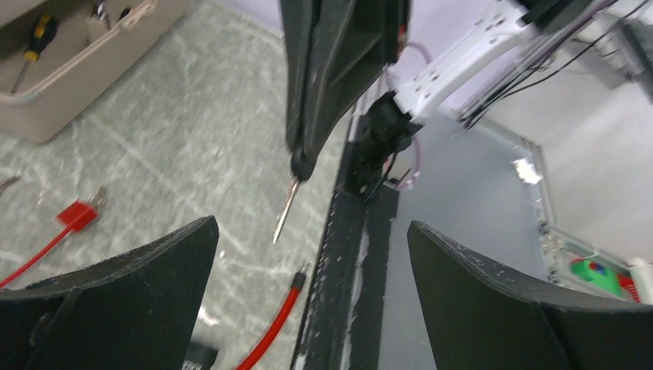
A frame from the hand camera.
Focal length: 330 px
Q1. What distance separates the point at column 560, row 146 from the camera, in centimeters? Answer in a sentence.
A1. In this image, the depth of the point at column 560, row 146 is roughly 103.8 centimeters.

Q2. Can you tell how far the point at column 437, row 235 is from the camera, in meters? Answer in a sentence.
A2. The distance from the camera to the point at column 437, row 235 is 0.119 meters.

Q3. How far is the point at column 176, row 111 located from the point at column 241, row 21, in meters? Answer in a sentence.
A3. The distance separating the point at column 176, row 111 and the point at column 241, row 21 is roughly 0.297 meters.

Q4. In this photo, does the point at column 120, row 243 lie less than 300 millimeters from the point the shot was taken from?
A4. nope

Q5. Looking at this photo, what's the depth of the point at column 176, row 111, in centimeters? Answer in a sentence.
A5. The point at column 176, row 111 is at a depth of 54.3 centimeters.

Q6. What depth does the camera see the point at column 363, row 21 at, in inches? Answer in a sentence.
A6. In this image, the depth of the point at column 363, row 21 is roughly 7.0 inches.

